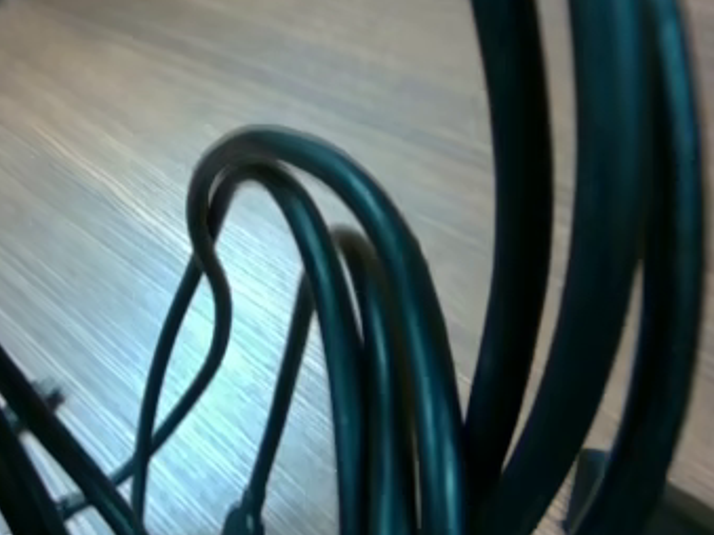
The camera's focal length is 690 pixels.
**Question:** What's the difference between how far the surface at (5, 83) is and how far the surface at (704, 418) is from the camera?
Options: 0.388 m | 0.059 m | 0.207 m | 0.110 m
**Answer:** 0.207 m

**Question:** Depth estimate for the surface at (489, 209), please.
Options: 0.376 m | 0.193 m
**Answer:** 0.376 m

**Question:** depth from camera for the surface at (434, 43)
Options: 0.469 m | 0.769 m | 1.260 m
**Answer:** 0.469 m

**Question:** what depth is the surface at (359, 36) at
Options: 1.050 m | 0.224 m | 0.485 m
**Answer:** 0.485 m

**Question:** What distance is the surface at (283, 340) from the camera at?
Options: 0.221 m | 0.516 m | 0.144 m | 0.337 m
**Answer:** 0.337 m

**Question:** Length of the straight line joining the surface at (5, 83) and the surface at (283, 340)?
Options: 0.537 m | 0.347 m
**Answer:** 0.347 m

